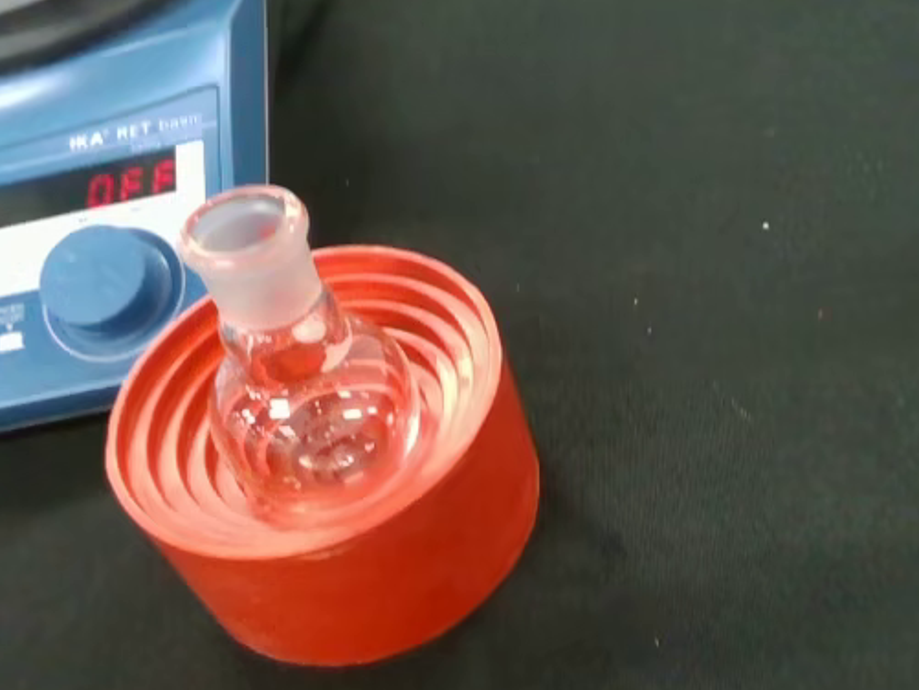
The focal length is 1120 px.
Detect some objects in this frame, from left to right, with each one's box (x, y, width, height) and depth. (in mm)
1. red flask stand: [106, 248, 433, 418], 244 mm
2. clear glass flask: [180, 187, 240, 338], 253 mm

